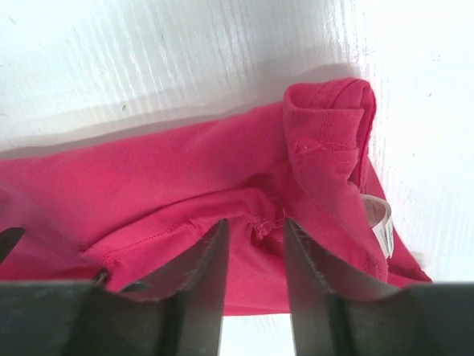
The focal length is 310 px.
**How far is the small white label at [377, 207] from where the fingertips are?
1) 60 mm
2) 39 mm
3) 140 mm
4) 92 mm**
1) 60 mm

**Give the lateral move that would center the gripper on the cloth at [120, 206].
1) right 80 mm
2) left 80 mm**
2) left 80 mm

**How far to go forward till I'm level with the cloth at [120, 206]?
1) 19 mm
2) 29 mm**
2) 29 mm

